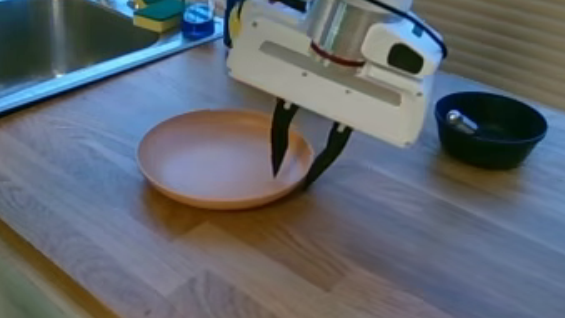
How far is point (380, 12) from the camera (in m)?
0.546
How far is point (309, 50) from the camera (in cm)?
60.7
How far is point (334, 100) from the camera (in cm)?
62.0
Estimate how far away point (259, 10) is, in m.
0.616
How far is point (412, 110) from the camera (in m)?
0.592
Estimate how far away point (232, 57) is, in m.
0.643
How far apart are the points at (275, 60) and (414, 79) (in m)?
0.129
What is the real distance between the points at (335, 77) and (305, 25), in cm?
5.9
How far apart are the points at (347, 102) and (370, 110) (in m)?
0.023
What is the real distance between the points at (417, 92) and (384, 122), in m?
0.047
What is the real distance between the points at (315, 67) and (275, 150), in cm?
10.8
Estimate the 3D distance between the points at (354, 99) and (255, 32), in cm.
11.1
